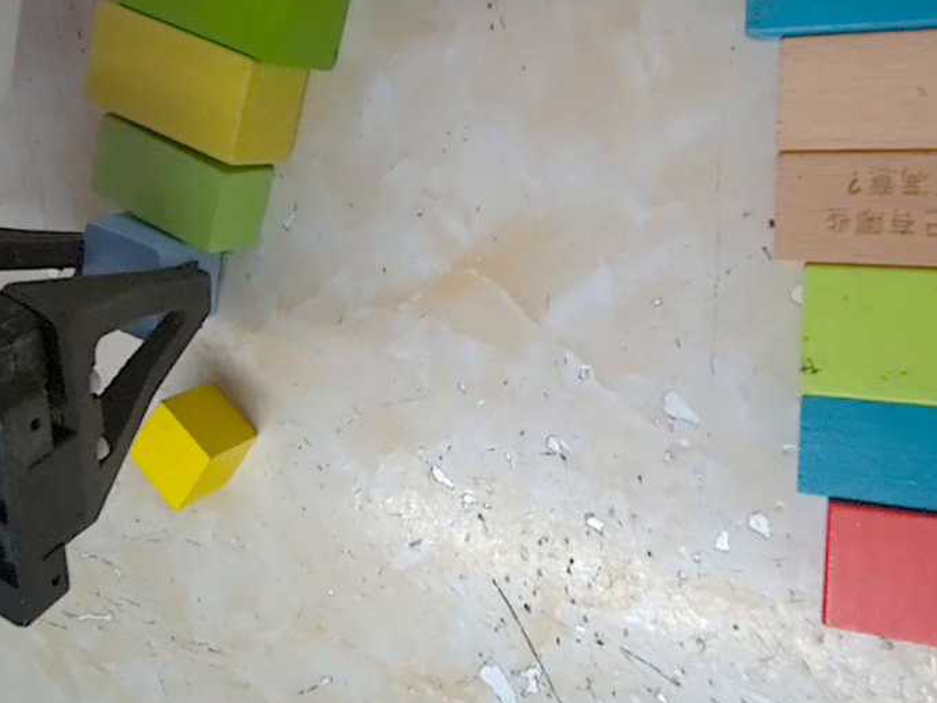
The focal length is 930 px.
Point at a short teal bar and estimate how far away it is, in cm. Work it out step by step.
Location: (914, 455)
Edges: (909, 509), (920, 406)
Size in the image = √((920 - 909)² + (509 - 406)²) = 104 px
Real size ≈ 2.3 cm
Distance from the camera = focal length × real size / size in the image = 930 × 2.3 / 104 = 20.6 cm
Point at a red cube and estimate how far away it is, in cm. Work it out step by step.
Location: (892, 570)
Edges: (883, 637), (900, 509)
Size in the image = √((900 - 883)² + (637 - 509)²) = 129 px
Real size ≈ 3.0 cm
Distance from the camera = focal length × real size / size in the image = 930 × 3.0 / 129 = 21.6 cm
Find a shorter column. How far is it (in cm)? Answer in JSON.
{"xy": [193, 86], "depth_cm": 27.1}
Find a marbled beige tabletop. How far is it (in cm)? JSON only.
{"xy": [475, 414], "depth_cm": 28.3}
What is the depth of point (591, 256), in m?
0.260
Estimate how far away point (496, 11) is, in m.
0.261
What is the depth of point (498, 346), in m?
0.276
